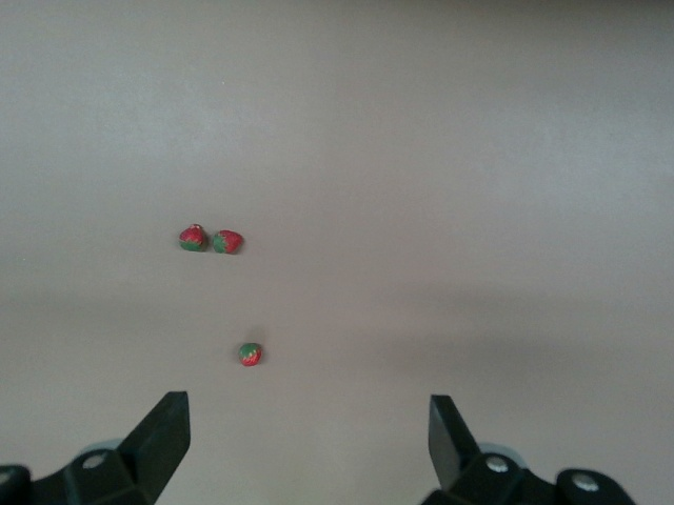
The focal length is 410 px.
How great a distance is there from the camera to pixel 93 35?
1.733 feet

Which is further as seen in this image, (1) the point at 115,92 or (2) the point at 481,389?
(2) the point at 481,389

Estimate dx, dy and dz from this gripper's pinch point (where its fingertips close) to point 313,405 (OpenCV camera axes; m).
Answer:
(-0.030, 0.172, 0.458)

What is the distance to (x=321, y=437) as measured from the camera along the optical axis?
0.630m

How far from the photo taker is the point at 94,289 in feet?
1.933

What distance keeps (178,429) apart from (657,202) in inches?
26.69

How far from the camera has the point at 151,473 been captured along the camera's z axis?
120 mm

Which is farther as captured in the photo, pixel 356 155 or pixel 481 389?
pixel 481 389

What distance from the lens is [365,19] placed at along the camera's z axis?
529 mm

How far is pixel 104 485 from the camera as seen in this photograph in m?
0.098

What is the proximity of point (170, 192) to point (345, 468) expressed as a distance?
498mm

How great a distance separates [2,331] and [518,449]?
0.800m

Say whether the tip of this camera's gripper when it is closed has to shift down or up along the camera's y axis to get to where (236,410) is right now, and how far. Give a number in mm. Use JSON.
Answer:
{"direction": "down", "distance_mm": 181}

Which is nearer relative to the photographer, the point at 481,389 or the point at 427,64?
the point at 427,64

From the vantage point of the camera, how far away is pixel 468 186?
22.32 inches

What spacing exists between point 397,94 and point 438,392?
438 millimetres

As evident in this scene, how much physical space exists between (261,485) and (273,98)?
586mm

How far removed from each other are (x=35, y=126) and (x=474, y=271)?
0.642 meters

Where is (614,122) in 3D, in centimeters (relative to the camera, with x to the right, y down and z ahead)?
(37.6, -18.1, 55.3)

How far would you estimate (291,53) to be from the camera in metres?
0.535

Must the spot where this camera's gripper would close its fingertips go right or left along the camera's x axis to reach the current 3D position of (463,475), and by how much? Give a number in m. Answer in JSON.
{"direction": "right", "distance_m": 0.043}

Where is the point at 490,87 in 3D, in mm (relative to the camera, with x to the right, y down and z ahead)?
(202, -224, 544)

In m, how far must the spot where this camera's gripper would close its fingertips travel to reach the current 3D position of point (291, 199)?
0.439

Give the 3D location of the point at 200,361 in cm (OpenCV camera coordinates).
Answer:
(-20.9, 16.1, 61.0)

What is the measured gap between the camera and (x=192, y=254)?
0.584 meters
